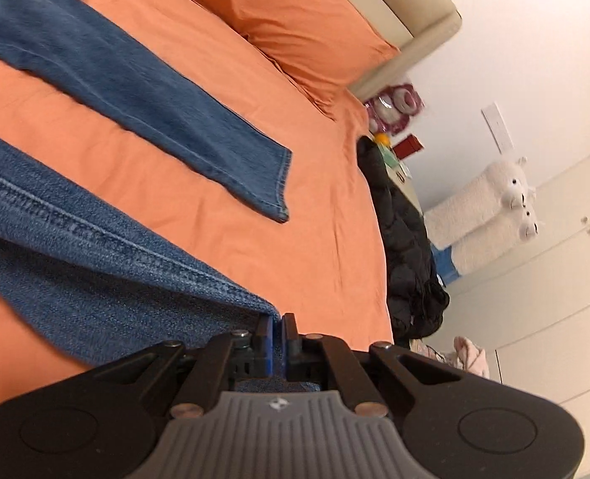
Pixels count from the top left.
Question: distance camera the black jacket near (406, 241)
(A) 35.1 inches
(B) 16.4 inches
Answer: A

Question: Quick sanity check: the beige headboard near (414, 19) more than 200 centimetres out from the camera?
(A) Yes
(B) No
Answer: B

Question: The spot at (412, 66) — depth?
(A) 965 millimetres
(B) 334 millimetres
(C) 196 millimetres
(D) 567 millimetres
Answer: A

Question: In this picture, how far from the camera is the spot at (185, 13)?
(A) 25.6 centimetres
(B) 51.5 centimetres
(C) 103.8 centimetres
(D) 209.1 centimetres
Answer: B

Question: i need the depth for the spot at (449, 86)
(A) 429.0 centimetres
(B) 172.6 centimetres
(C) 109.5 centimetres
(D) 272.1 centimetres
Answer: C

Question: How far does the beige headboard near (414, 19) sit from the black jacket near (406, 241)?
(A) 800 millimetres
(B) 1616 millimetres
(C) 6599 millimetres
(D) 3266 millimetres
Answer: A

